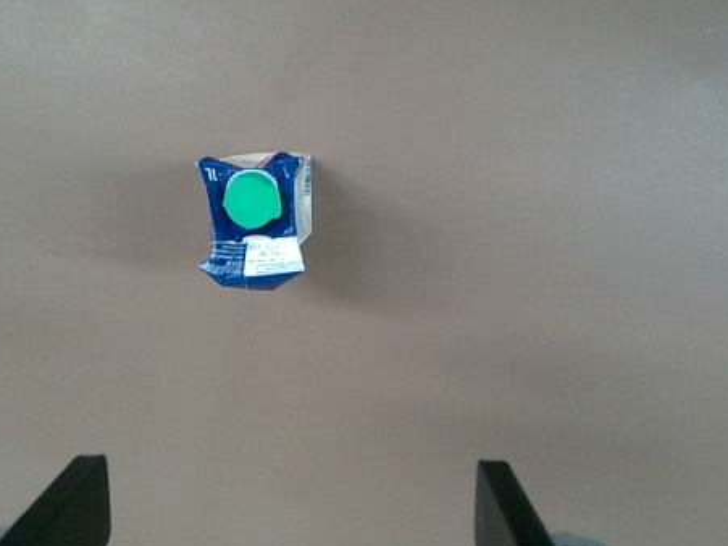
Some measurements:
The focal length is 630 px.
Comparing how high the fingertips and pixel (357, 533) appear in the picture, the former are higher.
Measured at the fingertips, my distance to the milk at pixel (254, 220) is 9 in.
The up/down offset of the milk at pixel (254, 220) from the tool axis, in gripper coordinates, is 2 in up.
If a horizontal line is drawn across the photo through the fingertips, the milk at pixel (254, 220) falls above it.
